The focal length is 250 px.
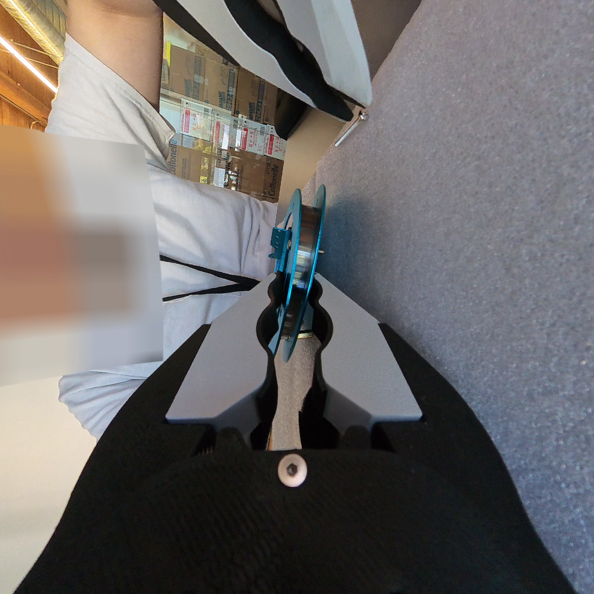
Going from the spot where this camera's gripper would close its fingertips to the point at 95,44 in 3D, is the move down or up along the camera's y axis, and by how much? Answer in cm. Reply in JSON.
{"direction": "up", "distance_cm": 28.1}

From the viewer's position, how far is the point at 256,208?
446mm

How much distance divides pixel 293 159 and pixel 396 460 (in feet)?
1.058

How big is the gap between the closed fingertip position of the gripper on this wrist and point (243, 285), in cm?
26.0

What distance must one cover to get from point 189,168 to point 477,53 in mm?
2689

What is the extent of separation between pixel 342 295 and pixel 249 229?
13.75 inches

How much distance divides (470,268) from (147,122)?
453 mm

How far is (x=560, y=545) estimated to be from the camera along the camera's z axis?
0.177 ft

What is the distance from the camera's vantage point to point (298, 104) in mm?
274

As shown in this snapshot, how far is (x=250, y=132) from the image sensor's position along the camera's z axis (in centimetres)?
227.5

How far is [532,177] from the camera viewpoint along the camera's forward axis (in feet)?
0.218

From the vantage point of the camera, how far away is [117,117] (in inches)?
12.93

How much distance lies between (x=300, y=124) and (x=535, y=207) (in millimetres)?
292

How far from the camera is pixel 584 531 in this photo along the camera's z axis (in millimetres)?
51

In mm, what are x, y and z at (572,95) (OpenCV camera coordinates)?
(67, -49, 60)

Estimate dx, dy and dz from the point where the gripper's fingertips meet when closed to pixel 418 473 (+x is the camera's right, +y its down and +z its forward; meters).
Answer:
(0.026, 0.048, -0.104)

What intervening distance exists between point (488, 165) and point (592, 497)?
8.6cm

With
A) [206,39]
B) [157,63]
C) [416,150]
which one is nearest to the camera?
[416,150]

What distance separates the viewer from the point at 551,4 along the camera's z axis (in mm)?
67

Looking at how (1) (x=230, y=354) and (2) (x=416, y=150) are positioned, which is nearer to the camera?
(1) (x=230, y=354)

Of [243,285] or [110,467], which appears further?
[243,285]

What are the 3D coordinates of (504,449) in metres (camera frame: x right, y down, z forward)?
(0.055, 0.040, 0.066)

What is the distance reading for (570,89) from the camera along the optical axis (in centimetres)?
6.1

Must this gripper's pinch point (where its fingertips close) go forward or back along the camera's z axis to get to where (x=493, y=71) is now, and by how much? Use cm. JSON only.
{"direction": "back", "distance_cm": 7.4}

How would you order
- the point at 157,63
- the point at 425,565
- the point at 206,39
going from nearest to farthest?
1. the point at 425,565
2. the point at 206,39
3. the point at 157,63

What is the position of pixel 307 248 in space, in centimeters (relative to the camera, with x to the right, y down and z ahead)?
(0.5, -2.3, 12.0)

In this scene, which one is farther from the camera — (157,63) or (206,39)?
(157,63)
